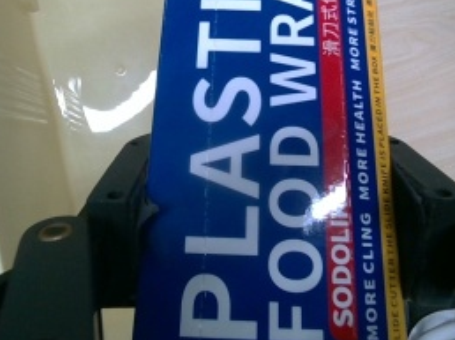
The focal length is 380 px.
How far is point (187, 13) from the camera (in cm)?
9.6
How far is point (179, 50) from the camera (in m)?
0.09
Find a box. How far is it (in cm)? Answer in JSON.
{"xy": [268, 268], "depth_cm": 7.9}
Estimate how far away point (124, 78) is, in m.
0.37
